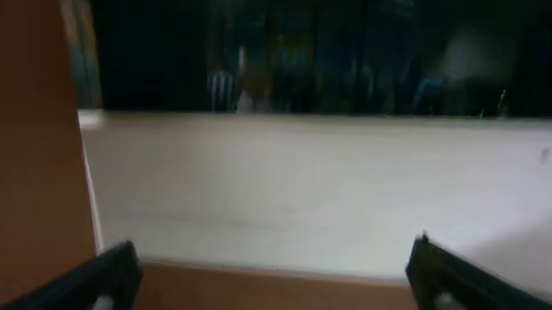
Estimate how far pixel (x=320, y=176) lies from the white wall at (x=311, y=189) in the physical scene. Don't use digits.
thirty-seven millimetres
Relative to the camera, is pixel (x=461, y=262) farther off than the white wall at (x=311, y=189)?
no
the camera and pixel (x=260, y=214) more than 1600 millimetres apart?
no
Give the depth of pixel (x=348, y=221) relative to the camera. Don't use digits.
six hundred sixty-three millimetres
